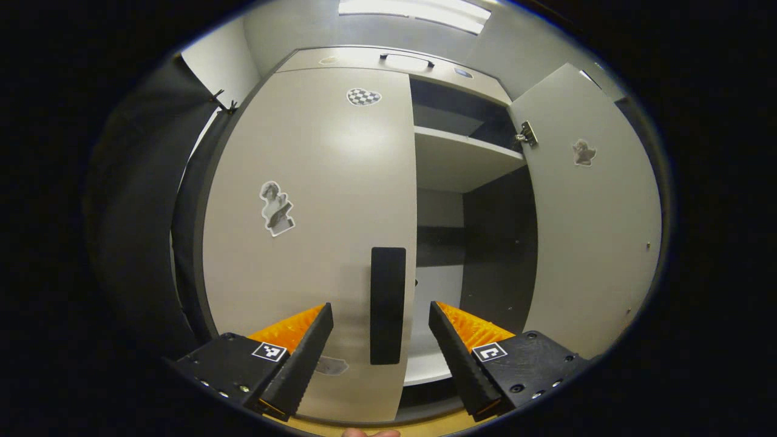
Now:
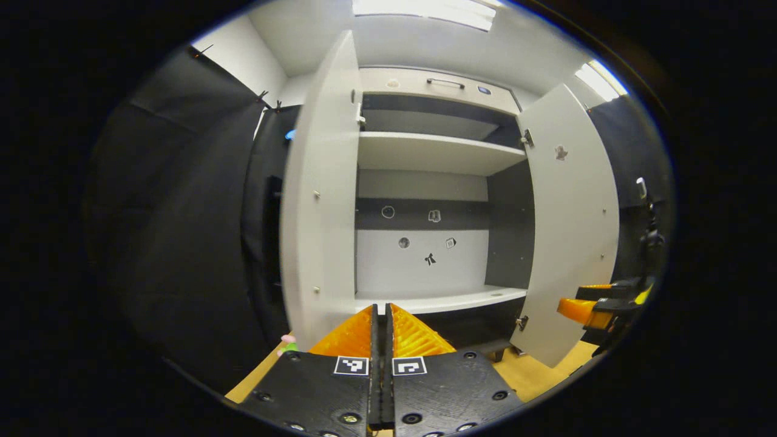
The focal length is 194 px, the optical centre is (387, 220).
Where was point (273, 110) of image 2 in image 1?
[226, 111]
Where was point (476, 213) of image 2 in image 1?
[446, 244]
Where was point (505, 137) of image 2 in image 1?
[493, 135]
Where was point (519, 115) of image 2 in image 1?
[511, 104]
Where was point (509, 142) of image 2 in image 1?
[500, 142]
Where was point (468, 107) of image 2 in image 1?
[443, 90]
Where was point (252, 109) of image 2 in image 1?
[204, 109]
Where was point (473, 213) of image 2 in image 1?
[442, 244]
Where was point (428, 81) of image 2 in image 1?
[383, 56]
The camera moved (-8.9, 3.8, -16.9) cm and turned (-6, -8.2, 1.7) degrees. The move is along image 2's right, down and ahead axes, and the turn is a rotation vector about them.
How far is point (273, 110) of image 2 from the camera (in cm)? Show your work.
Match in image 1: (226, 111)
Lens distortion: too large to triangulate
Depth ≈ 70.4 cm
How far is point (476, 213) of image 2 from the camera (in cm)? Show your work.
Match in image 1: (446, 244)
Lens distortion: small
With the camera's turn undone = (446, 244) rotated by (6, 8.2, -1.7) degrees = (478, 222)
Shift in y = 222 - 213 = 9 px, too small to triangulate
Depth ≈ 62.7 cm
